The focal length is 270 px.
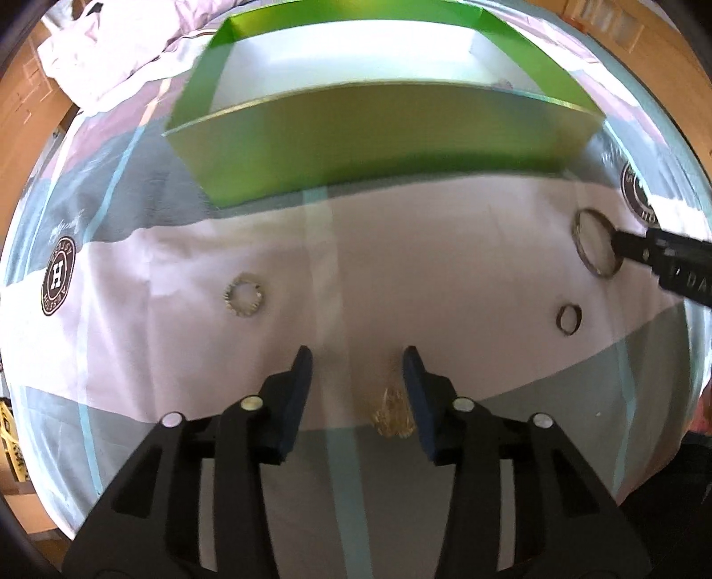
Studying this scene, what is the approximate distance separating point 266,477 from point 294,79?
0.30m

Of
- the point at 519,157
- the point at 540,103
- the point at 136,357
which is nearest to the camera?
the point at 540,103

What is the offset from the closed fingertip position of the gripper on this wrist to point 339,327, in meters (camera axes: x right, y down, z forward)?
(-0.008, -0.013, 0.005)

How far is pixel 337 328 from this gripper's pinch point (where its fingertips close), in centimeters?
1.6

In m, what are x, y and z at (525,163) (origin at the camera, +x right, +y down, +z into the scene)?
(0.124, -0.088, 0.158)

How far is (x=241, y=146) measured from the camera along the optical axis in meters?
0.11

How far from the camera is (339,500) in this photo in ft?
0.35

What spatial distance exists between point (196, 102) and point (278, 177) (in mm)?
77

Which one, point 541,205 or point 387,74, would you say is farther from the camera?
point 387,74

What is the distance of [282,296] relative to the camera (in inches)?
5.50

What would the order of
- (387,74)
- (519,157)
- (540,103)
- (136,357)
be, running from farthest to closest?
(387,74) → (519,157) → (136,357) → (540,103)

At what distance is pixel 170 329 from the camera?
0.437 feet

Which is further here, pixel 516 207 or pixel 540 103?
pixel 516 207

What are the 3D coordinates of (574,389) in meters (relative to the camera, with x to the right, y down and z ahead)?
(0.138, 0.067, 0.122)

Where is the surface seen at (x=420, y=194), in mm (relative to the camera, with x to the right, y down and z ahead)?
(39, -54, 157)

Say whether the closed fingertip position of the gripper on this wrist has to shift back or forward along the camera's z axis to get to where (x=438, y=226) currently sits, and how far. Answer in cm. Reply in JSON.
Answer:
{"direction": "forward", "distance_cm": 2.1}

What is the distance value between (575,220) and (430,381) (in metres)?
0.17

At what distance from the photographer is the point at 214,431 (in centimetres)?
6.8

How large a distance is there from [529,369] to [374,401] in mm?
90

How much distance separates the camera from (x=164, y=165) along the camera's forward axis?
0.565 feet

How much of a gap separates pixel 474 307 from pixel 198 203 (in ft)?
0.60

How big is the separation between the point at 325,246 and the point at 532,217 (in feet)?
0.46

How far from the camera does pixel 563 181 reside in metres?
0.16

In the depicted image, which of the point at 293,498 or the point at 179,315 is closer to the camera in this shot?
the point at 293,498

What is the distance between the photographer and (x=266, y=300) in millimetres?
139

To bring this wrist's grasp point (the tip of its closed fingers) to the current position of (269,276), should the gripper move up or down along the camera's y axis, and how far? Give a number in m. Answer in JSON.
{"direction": "up", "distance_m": 0.038}

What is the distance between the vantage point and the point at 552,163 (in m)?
0.16
